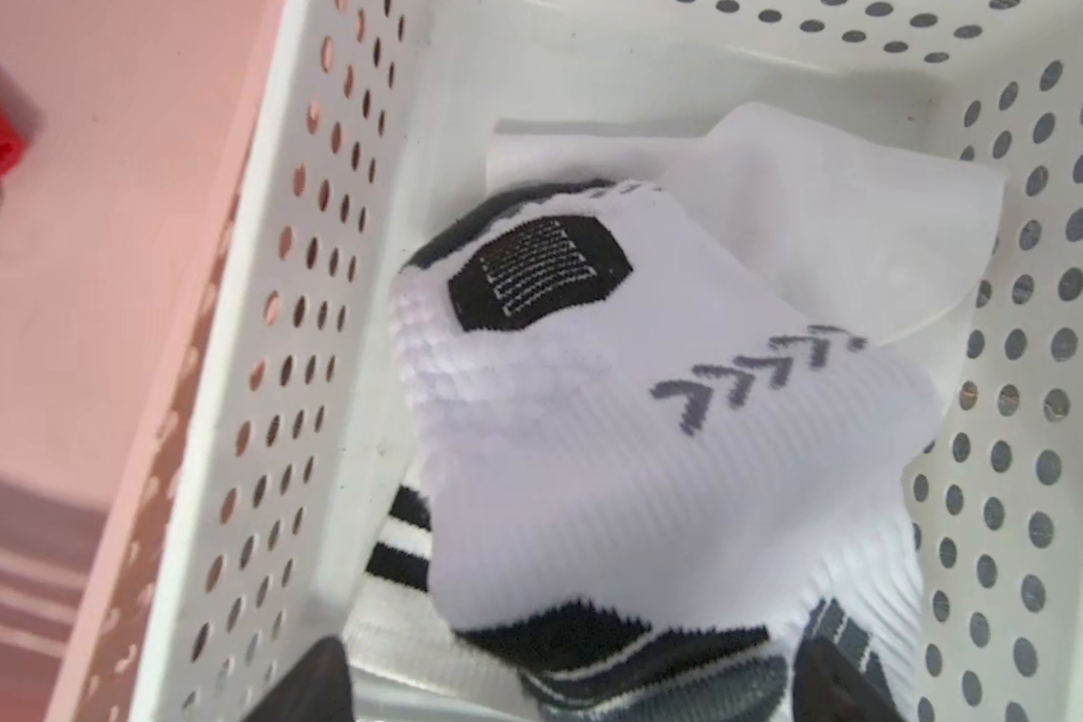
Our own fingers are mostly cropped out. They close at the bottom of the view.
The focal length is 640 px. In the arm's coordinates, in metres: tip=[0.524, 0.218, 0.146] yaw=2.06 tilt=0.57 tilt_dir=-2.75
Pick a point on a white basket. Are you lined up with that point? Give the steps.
White basket: pixel (432, 45)
Spot straight below the gripper: (563, 632)
Error right in the image ≈ -0.042 m
Error up in the image ≈ 0.151 m
Image right, in the arm's axes = (cos(yaw), sin(yaw)) = (cos(2.06), sin(2.06)) = (-0.470, 0.883)
Image up, in the arm's axes = (-sin(yaw), cos(yaw)) = (-0.883, -0.470)
Move = error right × image right + error up × image up = -0.042 × (-0.470, 0.883) + 0.151 × (-0.883, -0.470) = (-0.114, -0.108) m
Goal = tip + move = (0.524, 0.218) + (-0.114, -0.108) = (0.410, 0.110) m
Length of the move = √((-0.114)² + (-0.108)²) = 0.157 m
Lined up (within 0.02 m)? 0.157 ≥ 0.02, so no
